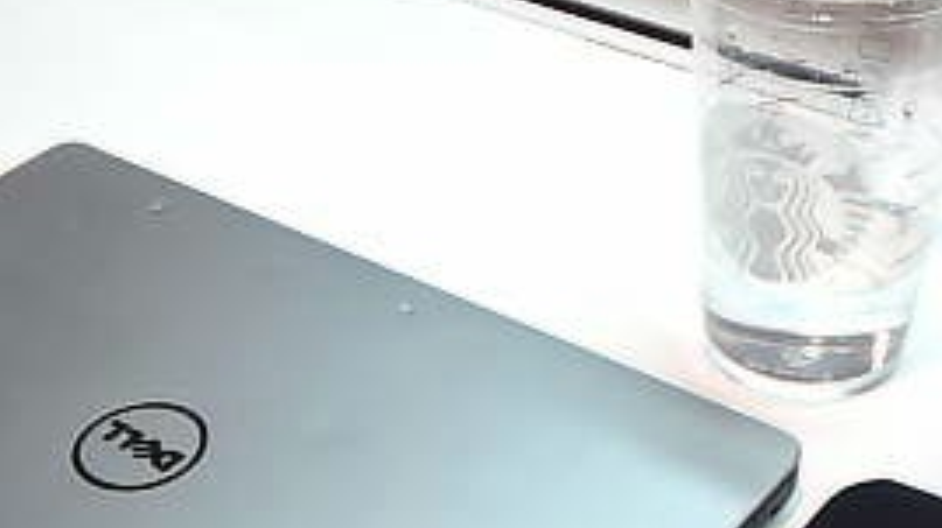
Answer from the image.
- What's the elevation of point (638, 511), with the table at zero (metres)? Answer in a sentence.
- It's 0.019 meters up.
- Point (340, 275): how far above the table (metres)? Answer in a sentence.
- Its height is 0.019 meters.
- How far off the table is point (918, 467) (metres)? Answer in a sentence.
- Its height is 0.000 meters.
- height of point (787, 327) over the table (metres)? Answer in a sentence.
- Its height is 0.026 meters.
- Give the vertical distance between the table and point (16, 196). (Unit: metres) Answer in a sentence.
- It's 0.019 meters up.
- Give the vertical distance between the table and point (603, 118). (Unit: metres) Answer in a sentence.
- It's 0.000 meters up.
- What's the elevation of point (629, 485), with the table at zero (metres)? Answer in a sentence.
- It's 0.018 meters up.
